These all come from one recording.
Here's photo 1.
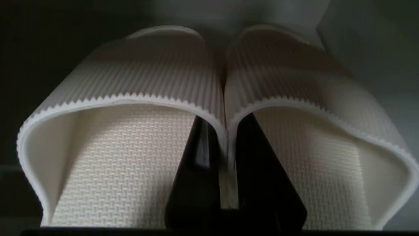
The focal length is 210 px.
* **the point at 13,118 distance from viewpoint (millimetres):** 228
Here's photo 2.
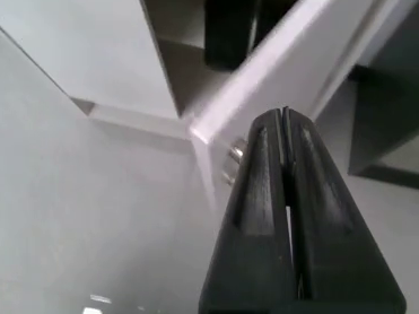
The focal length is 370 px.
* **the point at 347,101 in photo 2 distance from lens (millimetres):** 1068
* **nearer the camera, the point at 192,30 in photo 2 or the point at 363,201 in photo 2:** point at 192,30 in photo 2
